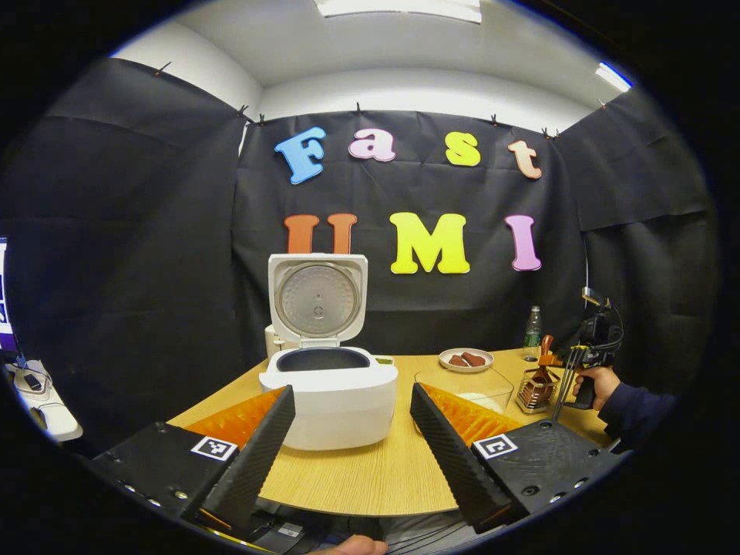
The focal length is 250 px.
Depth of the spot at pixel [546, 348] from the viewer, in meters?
0.454
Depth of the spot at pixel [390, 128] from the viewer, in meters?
1.005
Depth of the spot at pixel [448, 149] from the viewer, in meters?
0.999
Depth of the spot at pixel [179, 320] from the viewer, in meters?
0.689
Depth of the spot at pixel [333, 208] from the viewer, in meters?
1.009
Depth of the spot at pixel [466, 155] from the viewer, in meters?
1.000
